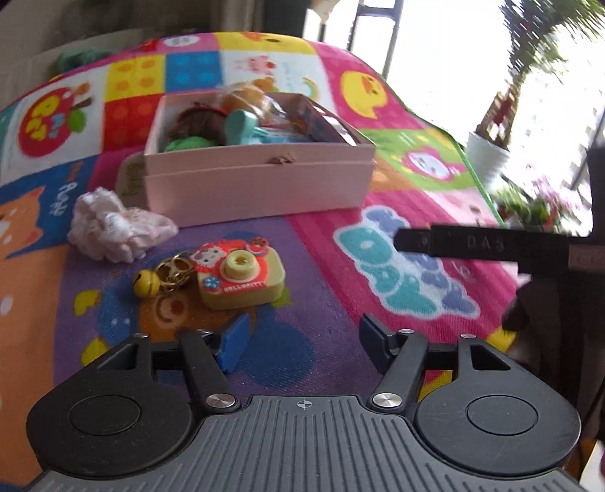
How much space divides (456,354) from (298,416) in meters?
0.056

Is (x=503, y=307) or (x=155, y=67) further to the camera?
(x=155, y=67)

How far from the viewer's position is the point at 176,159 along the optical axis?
6.96 inches

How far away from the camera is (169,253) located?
0.194m

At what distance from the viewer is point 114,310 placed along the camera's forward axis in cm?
15.1

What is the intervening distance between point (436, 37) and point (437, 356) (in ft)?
8.633

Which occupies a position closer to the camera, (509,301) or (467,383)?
(467,383)

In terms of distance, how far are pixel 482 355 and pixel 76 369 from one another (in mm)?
197

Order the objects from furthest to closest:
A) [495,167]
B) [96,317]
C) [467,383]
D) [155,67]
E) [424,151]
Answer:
[495,167]
[424,151]
[155,67]
[96,317]
[467,383]

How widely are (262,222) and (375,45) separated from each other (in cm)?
296.4

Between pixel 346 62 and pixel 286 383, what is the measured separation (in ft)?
1.955

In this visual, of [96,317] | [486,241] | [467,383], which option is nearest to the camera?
[467,383]

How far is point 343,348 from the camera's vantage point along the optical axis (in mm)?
162

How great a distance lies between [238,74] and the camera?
1.300 ft

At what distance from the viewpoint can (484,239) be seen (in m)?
0.120

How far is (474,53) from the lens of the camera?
144.5cm

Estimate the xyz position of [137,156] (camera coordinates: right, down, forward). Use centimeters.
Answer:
(-20.8, -11.7, 29.7)

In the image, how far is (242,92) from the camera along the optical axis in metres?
0.261

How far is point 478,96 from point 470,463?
2.350m

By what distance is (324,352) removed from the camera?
0.159m

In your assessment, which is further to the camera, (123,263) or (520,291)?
(123,263)

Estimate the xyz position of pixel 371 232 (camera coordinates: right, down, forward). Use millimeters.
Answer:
(61, -16, 251)

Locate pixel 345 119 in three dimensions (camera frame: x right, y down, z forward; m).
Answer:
(0.076, -0.235, 0.467)
